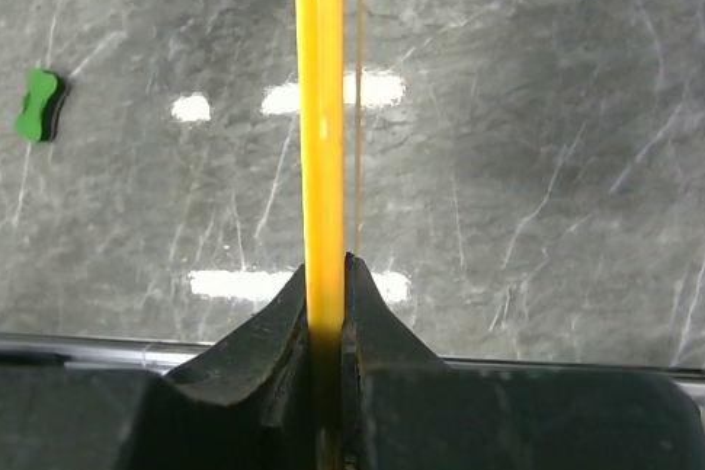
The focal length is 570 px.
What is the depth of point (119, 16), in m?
0.566
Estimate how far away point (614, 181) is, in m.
0.445
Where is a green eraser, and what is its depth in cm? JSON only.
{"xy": [38, 121], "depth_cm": 58.0}
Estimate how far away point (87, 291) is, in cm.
60.1
